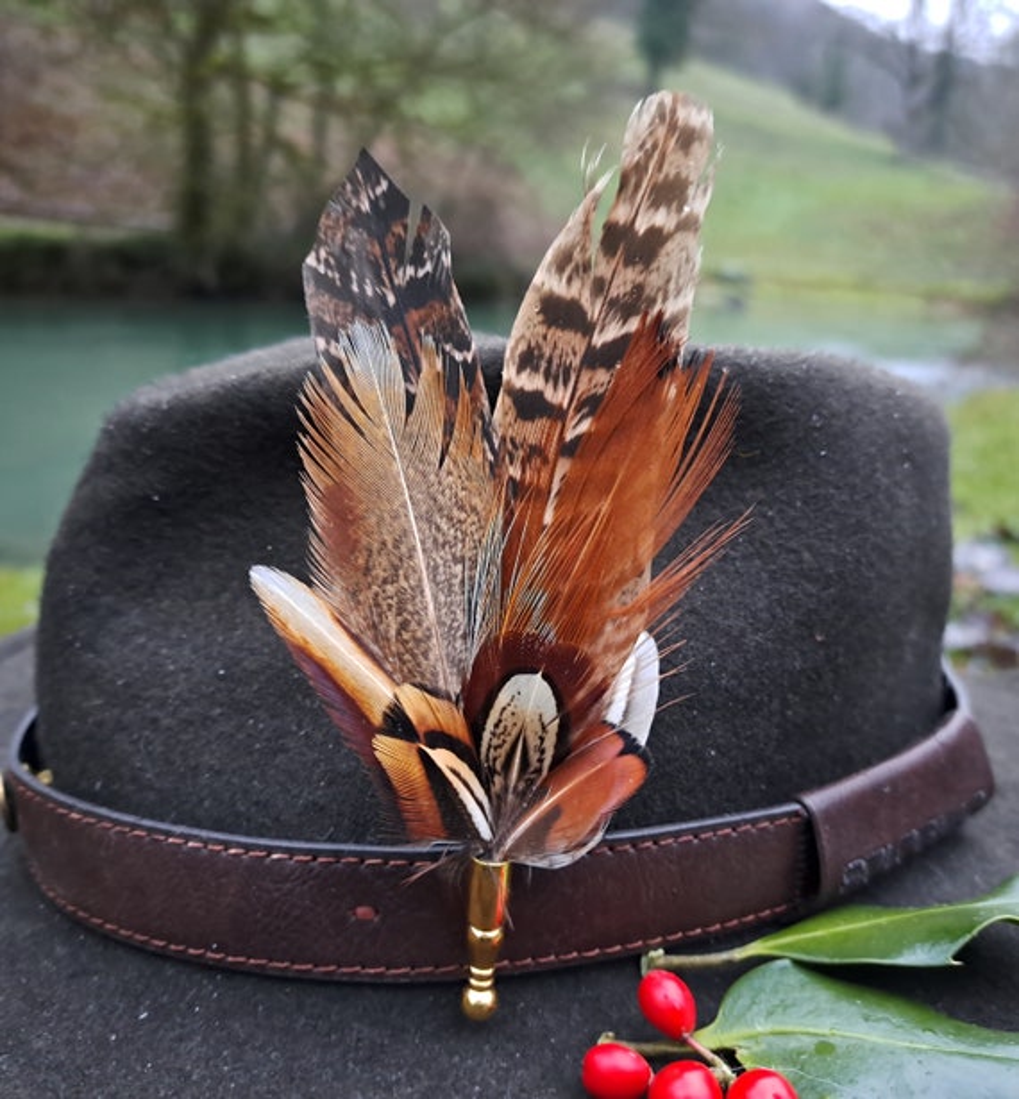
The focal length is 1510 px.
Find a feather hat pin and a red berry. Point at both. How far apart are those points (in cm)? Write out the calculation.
Feather hat pin: at (503, 515), depth ≈ 25.4 cm
Red berry: at (667, 1003), depth ≈ 26.0 cm
Difference in the image plane ≈ 8.8 cm
Depth difference = 26.0 - 25.4 = 0.6 cm
Distance = sqrt(difference in the image plane^2 + depth difference^2) = sqrt(8.8^2 + 0.6^2) = 8.8 cm
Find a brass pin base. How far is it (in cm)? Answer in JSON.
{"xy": [485, 935], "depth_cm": 26.4}
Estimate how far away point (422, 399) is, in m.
0.260
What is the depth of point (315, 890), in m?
0.272
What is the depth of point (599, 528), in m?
0.248
